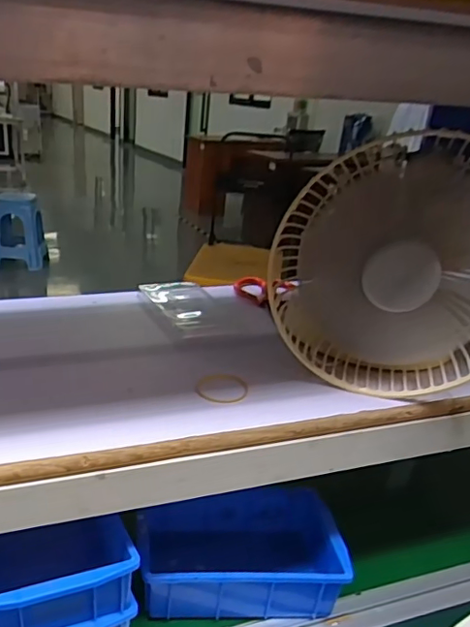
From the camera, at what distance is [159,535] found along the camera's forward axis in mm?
549

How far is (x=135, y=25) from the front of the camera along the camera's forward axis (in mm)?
274

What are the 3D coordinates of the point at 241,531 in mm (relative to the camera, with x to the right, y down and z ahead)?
(7, 247, 585)

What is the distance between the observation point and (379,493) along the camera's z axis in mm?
1013

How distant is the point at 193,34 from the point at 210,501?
0.45 meters

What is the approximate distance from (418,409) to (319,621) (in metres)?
0.23

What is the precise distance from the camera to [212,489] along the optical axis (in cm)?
39.6

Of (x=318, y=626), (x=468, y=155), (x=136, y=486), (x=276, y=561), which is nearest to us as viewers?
(x=136, y=486)

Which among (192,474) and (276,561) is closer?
(192,474)

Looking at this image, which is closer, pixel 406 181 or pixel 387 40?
pixel 387 40

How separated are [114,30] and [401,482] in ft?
2.95

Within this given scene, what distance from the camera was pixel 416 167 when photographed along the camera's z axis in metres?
0.45

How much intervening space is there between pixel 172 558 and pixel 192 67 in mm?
451

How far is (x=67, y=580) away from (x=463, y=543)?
2.419 ft

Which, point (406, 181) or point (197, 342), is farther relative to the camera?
point (197, 342)

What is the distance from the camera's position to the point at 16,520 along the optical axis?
0.34 metres

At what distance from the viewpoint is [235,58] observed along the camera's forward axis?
0.30 m

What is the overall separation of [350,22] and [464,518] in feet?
2.64

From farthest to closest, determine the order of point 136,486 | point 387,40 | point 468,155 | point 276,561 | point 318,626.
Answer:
1. point 276,561
2. point 318,626
3. point 468,155
4. point 136,486
5. point 387,40

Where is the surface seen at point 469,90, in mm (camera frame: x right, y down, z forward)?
(135, -125, 372)

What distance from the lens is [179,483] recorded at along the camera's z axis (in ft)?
1.25

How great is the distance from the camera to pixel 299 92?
0.32 metres

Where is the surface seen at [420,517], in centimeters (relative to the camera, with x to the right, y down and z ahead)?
(31.9, 36.3, 95.1)
